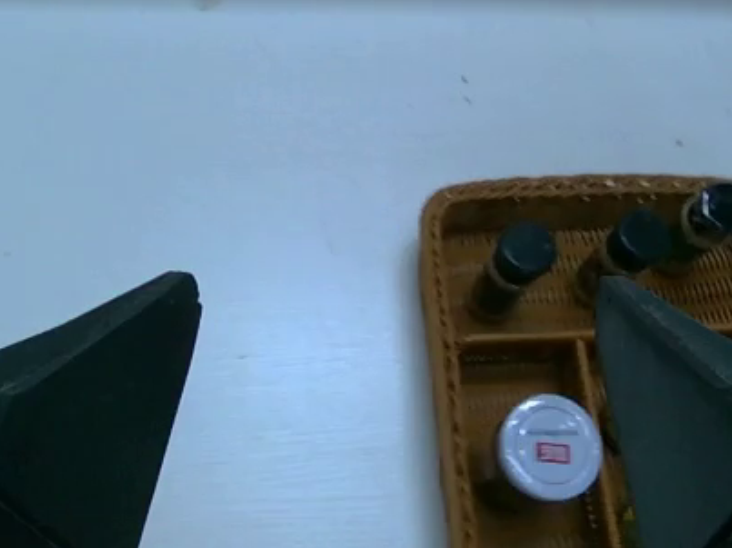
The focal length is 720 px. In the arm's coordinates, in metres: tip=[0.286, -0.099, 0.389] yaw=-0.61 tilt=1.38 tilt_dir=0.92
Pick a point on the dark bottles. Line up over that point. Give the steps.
Dark bottles: pixel (518, 260)
Going straight down, the gripper lands at: (319, 493)
Error right in the image ~ 0.118 m
Error up in the image ~ 0.137 m
Image right, in the arm's axes = (cos(yaw), sin(yaw)) = (cos(-0.61), sin(-0.61)) = (0.820, -0.573)
Image up, in the arm's axes = (-sin(yaw), cos(yaw)) = (0.573, 0.820)
Move = error right * image right + error up * image up = 0.118 * (0.820, -0.573) + 0.137 * (0.573, 0.820) = (0.175, 0.045) m
New position = tip + move = (0.286, -0.099) + (0.175, 0.045) = (0.461, -0.054) m
Distance to move = sqrt(0.175**2 + 0.045**2) = 0.181 m
Lined up before moving (within 0.02 m)? 0.181 >= 0.02, so no
